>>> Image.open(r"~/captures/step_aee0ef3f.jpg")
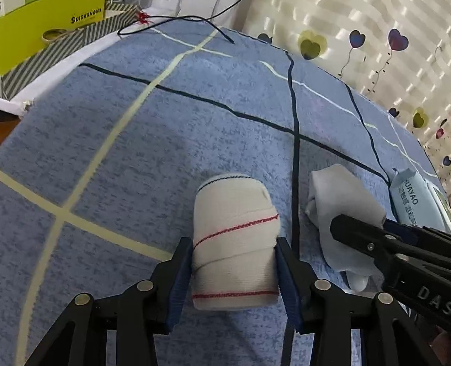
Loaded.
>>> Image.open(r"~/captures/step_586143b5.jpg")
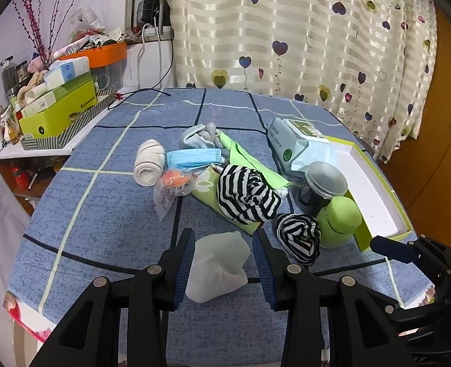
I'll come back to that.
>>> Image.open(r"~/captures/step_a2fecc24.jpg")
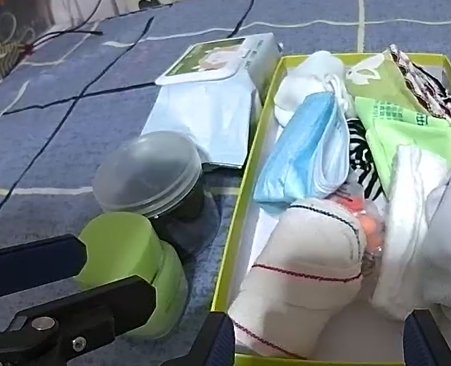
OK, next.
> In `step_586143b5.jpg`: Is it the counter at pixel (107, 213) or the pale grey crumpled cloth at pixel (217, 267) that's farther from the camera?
the counter
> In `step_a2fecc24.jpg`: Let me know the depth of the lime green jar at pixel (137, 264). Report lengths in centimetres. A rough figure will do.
about 20 centimeters
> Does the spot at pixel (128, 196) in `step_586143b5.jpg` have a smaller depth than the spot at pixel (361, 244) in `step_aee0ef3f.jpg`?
nope
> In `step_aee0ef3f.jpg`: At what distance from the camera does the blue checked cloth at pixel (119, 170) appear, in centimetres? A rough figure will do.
about 14 centimeters
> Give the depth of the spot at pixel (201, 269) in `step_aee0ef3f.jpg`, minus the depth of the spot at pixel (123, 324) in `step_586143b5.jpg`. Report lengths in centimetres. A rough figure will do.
-3 centimeters
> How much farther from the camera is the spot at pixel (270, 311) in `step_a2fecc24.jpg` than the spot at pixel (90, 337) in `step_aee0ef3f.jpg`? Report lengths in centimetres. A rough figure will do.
13 centimeters
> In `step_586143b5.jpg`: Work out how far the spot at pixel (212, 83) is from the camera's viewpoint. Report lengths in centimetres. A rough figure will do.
about 64 centimeters
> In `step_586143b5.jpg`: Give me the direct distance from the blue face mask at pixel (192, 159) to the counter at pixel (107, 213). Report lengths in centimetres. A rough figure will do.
about 15 centimeters
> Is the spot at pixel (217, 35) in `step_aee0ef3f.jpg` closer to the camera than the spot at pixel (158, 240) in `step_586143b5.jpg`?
nope
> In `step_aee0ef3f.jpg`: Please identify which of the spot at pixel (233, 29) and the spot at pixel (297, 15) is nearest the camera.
the spot at pixel (297, 15)
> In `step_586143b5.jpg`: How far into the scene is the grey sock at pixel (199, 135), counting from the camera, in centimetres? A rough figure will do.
about 28 centimeters
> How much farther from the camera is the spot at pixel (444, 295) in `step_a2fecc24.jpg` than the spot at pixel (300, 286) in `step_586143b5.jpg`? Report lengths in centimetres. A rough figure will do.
9 centimeters
